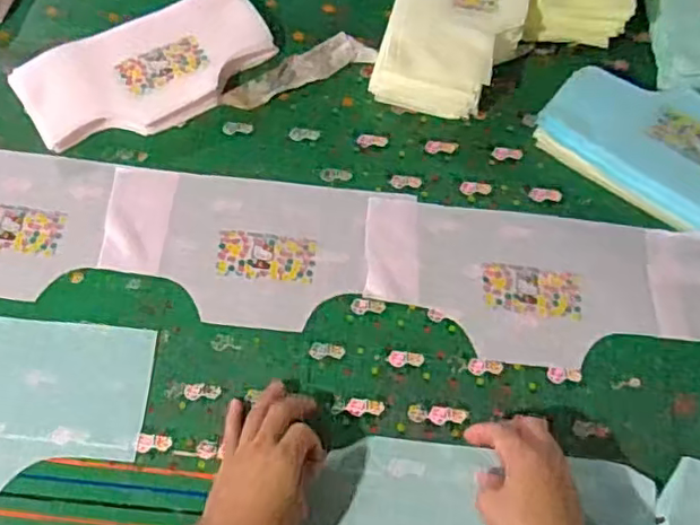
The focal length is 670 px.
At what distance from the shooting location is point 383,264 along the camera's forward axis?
0.700 meters

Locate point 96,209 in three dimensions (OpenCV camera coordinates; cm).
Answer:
(-26.6, -5.6, 67.8)

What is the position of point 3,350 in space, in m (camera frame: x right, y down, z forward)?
(-0.328, 0.084, 0.606)

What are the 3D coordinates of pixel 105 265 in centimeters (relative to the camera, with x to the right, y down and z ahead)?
(-24.7, 0.4, 65.6)

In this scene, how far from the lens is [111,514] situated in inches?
22.18

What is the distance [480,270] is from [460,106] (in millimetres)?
189

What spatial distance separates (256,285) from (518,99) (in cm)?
38.4

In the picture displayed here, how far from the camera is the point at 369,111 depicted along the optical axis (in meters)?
0.776

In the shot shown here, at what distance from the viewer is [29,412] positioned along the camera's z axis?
0.587 meters

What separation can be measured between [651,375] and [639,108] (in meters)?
0.291

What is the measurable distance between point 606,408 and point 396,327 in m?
0.208

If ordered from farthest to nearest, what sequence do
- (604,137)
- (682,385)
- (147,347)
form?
(604,137)
(682,385)
(147,347)

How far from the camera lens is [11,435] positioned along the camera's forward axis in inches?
22.72

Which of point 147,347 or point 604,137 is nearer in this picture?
point 147,347

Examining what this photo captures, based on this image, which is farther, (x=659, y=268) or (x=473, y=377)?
(x=659, y=268)

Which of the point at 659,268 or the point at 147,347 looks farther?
the point at 659,268

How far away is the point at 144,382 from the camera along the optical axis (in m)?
0.616

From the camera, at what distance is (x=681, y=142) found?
76.5cm

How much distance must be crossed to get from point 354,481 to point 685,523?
28.3 cm

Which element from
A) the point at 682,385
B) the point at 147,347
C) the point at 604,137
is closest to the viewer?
the point at 147,347

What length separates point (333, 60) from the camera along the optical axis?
797mm

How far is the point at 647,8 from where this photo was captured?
2.860 ft

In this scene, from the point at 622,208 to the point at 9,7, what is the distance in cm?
74.7
